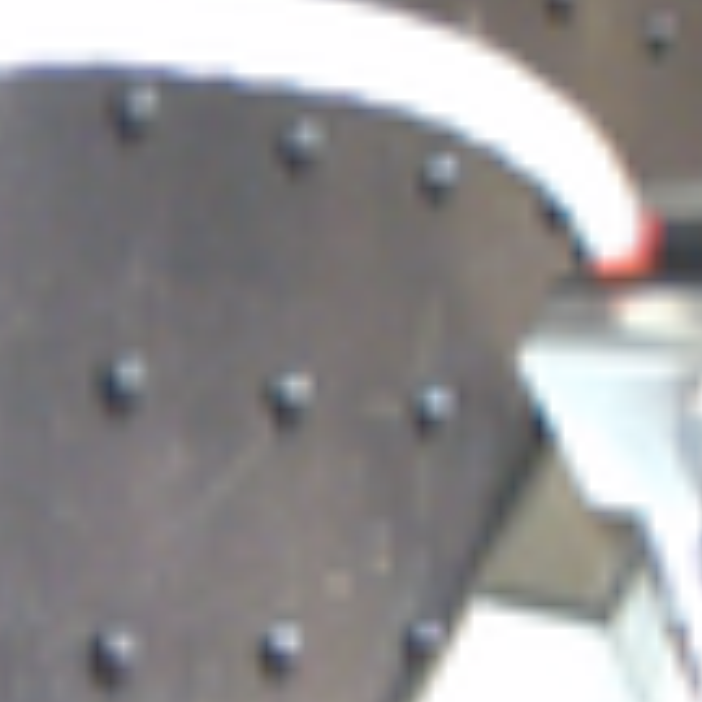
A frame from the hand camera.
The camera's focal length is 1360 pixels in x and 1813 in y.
Measured from the camera, the point at (x=279, y=383) is 17 cm away.
Measured from the camera, the point at (x=253, y=279) is 17 cm away.
Measured from the camera, the point at (x=214, y=435) is 17 cm away.
Measured from the camera, the point at (x=58, y=604) is 15 cm away.
Measured from the camera, the point at (x=6, y=539) is 15 cm away.
Measured from the camera, the point at (x=71, y=409) is 15 cm away.
The distance from the camera to the point at (x=266, y=474) is 17 cm.
The segment joining the point at (x=6, y=539) and the point at (x=58, y=604) has a length of 1 cm.
